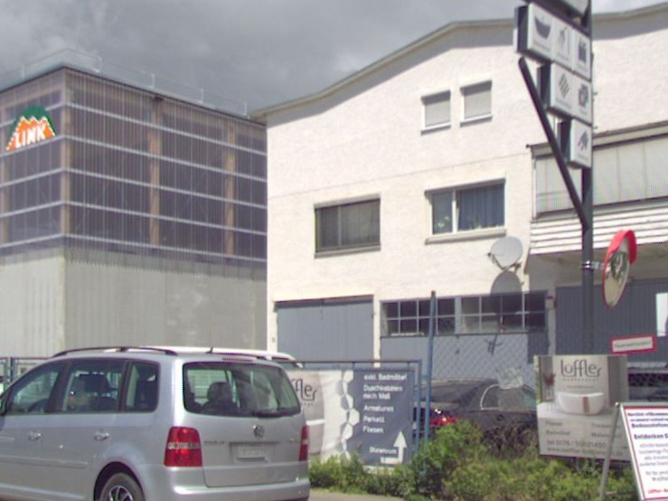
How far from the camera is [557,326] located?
21.8 m

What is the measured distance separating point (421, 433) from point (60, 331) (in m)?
25.9

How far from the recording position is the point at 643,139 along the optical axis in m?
19.5

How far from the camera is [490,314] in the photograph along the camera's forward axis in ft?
81.8

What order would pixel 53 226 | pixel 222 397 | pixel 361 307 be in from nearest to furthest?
pixel 222 397
pixel 361 307
pixel 53 226

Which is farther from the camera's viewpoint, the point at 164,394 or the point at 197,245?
the point at 197,245

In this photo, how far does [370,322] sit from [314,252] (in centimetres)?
297

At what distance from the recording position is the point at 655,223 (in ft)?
63.0

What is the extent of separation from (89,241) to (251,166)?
12.8m

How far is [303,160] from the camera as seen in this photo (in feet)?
91.3

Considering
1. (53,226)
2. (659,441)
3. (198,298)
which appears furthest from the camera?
(198,298)

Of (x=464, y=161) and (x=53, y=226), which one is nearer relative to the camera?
(x=464, y=161)

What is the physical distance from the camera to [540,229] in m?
20.9

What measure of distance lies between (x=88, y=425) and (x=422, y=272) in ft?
57.7

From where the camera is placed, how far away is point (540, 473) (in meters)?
9.60

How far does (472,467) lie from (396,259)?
15.5 meters

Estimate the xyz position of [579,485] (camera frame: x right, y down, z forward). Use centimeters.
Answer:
(244, 225, 877)

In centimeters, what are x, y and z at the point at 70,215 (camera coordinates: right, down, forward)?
(-984, -125, 3403)

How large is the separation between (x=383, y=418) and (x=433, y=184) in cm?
1480

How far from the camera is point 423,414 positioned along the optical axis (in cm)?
982

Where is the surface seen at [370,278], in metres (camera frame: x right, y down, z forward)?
(1.04, 0.81, 25.70)

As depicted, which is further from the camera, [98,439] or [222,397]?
[222,397]

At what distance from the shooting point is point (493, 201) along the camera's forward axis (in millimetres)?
24056
